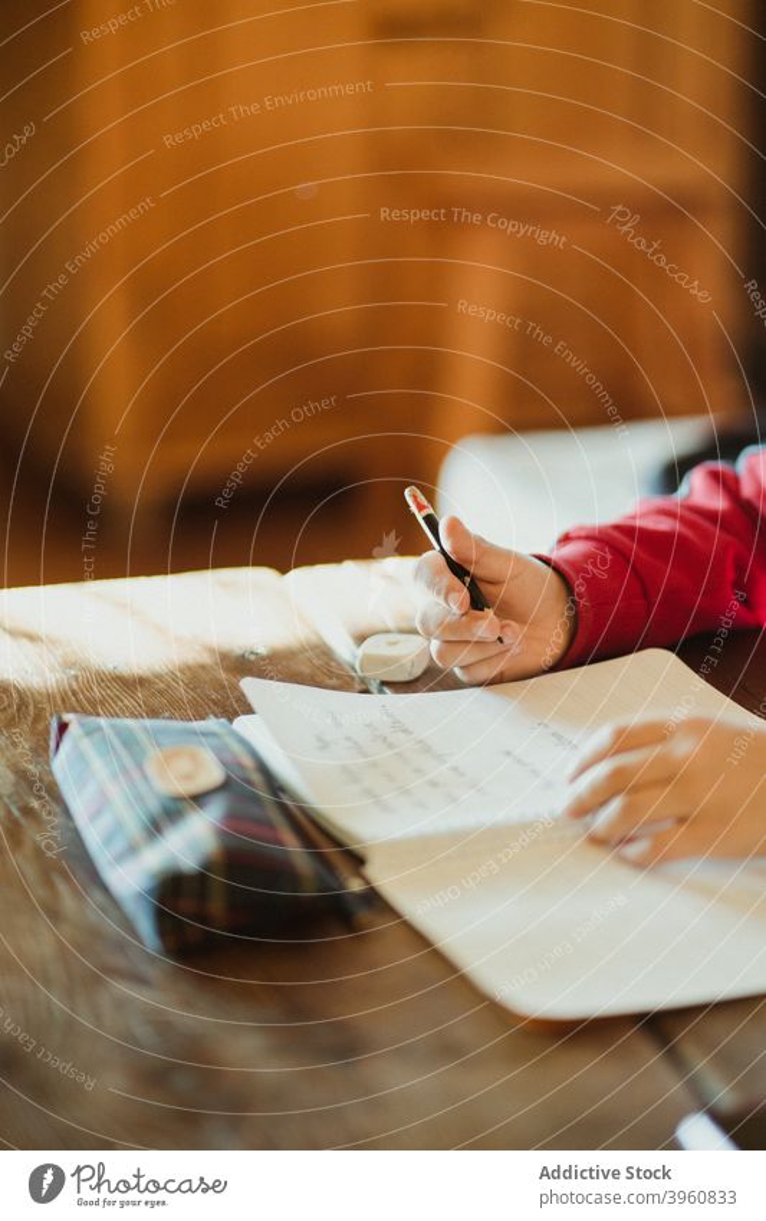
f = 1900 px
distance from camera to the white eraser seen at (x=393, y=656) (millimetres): 966
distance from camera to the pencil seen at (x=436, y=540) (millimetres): 989
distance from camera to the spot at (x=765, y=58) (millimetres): 1250
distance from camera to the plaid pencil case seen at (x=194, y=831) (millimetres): 771
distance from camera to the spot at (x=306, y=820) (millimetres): 805
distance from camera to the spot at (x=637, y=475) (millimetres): 1349
